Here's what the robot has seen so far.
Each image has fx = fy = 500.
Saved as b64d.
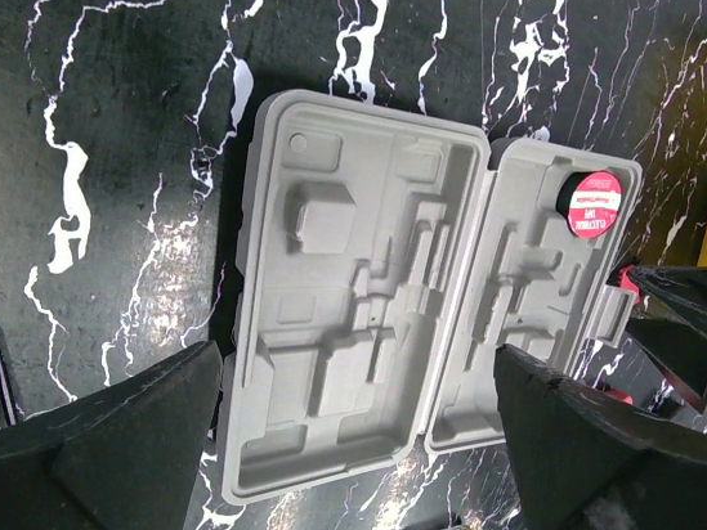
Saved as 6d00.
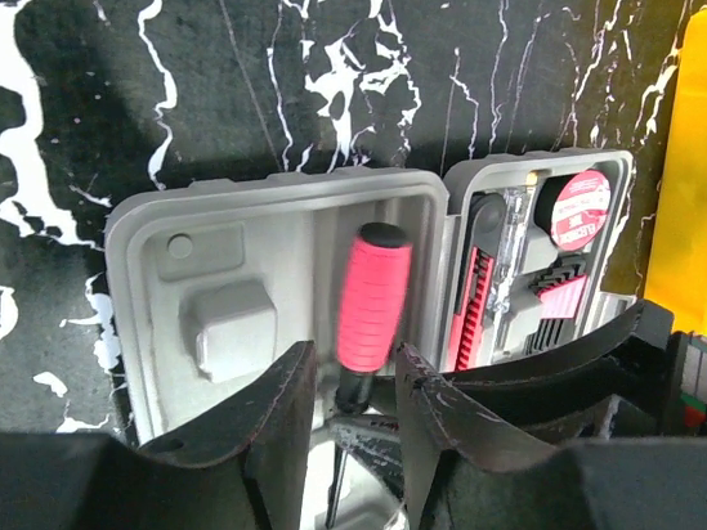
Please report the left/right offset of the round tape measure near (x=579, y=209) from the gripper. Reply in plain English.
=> About 11 centimeters right, I think.
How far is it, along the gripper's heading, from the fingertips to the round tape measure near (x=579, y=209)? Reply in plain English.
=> The round tape measure near (x=579, y=209) is 11 centimeters ahead.
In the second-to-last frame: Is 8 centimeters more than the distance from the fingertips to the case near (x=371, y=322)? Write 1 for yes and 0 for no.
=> 0
